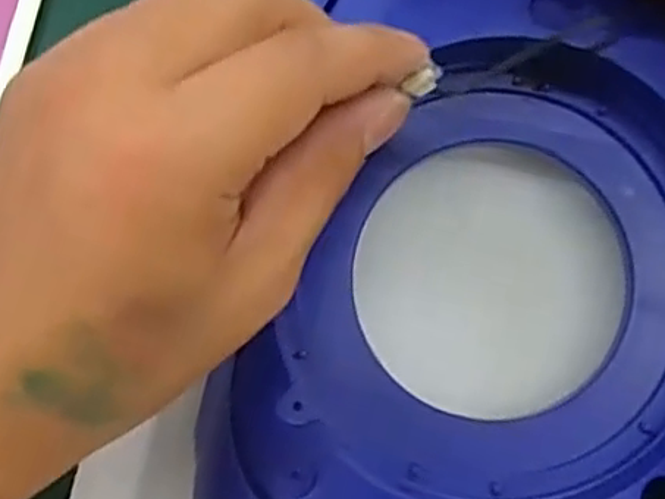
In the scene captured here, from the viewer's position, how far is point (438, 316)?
31.0 cm

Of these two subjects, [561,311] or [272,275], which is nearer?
[272,275]

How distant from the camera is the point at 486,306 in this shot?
31.0 cm

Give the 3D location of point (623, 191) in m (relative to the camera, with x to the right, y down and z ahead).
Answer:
(0.101, -0.020, 0.289)

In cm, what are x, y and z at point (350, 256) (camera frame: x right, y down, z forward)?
(0.6, 0.2, 29.3)

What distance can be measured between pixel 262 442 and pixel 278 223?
0.085 meters

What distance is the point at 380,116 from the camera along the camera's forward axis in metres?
0.222

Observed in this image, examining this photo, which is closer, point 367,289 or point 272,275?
point 272,275

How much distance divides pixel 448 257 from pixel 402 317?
0.028 m

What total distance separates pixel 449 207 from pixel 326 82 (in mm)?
130

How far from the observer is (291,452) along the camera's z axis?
256 millimetres

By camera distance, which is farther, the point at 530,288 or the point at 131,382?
the point at 530,288

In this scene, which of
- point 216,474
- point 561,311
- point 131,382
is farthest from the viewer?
point 561,311

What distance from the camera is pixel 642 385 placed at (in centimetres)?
27.9

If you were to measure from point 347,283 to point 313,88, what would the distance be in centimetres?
11.5

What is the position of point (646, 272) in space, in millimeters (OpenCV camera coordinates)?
(107, 8, 285)

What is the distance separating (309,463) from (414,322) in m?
0.076

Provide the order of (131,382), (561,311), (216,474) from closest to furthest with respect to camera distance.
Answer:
(131,382)
(216,474)
(561,311)

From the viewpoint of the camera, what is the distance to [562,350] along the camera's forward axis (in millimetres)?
304

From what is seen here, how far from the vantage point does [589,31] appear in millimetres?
260

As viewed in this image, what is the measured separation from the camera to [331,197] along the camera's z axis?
21.6cm

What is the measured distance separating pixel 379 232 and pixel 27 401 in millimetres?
151

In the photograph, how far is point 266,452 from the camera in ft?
0.847
